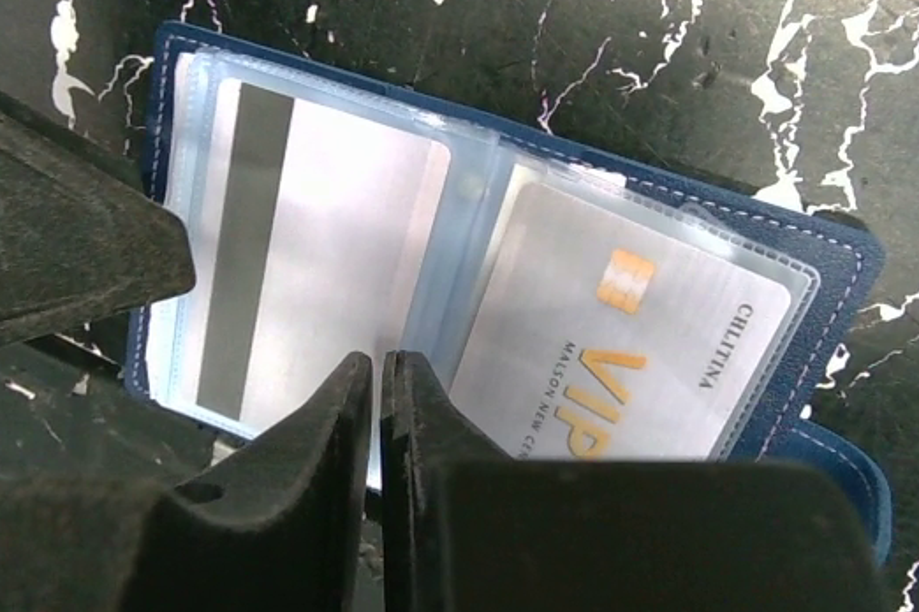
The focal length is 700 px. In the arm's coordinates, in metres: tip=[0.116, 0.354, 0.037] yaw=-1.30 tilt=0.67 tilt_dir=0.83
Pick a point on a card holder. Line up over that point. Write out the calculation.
Card holder: pixel (476, 236)
Going straight down, the gripper lands at: (395, 346)
Error right in the picture ~ 0.017 m
Error up in the picture ~ 0.027 m
Picture right, in the arm's axes = (cos(yaw), sin(yaw)) = (cos(-1.30), sin(-1.30)) = (0.267, -0.964)
Picture up, in the arm's axes = (-sin(yaw), cos(yaw)) = (0.964, 0.267)
Move = error right * picture right + error up * picture up = 0.017 * (0.267, -0.964) + 0.027 * (0.964, 0.267) = (0.031, -0.009) m
Goal = tip + move = (0.116, 0.354) + (0.031, -0.009) = (0.147, 0.345) m
Distance to move = sqrt(0.031**2 + (-0.009)**2) = 0.032 m
Lined up before moving (within 0.02 m)? 0.032 >= 0.02, so no
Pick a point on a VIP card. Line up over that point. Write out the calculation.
VIP card: pixel (643, 333)
Going straight down, the gripper lands at: (395, 346)
Error right in the picture ~ 0.052 m
Error up in the picture ~ 0.012 m
Picture right, in the arm's axes = (cos(yaw), sin(yaw)) = (cos(-1.30), sin(-1.30)) = (0.267, -0.964)
Picture up, in the arm's axes = (-sin(yaw), cos(yaw)) = (0.964, 0.267)
Move = error right * picture right + error up * picture up = 0.052 * (0.267, -0.964) + 0.012 * (0.964, 0.267) = (0.025, -0.047) m
Goal = tip + move = (0.116, 0.354) + (0.025, -0.047) = (0.141, 0.307) m
Distance to move = sqrt(0.025**2 + (-0.047)**2) = 0.053 m
Lined up before moving (within 0.02 m)? 0.053 >= 0.02, so no
